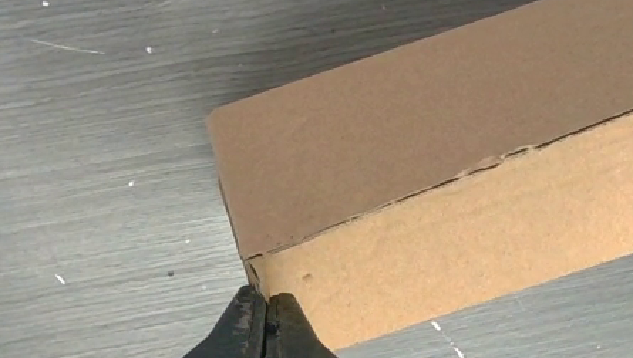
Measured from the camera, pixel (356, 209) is 0.147 m away.
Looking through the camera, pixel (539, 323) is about 0.410 m away.
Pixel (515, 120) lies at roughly 0.155 m from the camera.
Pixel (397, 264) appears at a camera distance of 0.164 m.
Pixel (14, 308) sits 0.338 m from the camera.
